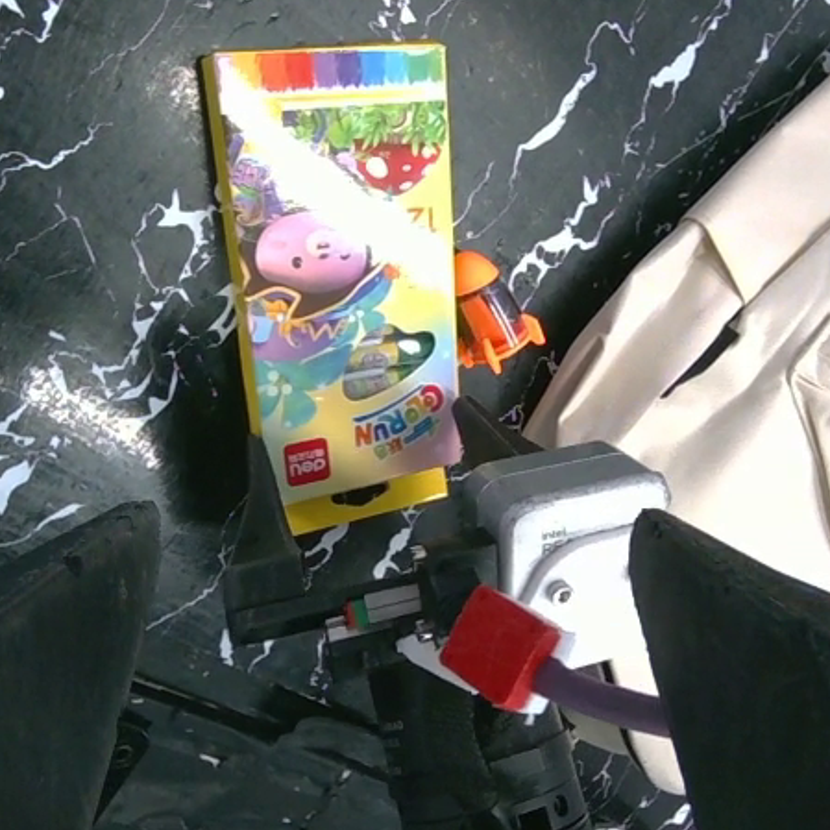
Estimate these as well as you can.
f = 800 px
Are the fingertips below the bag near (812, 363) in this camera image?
Yes.
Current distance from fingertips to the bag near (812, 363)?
300 millimetres in a straight line.
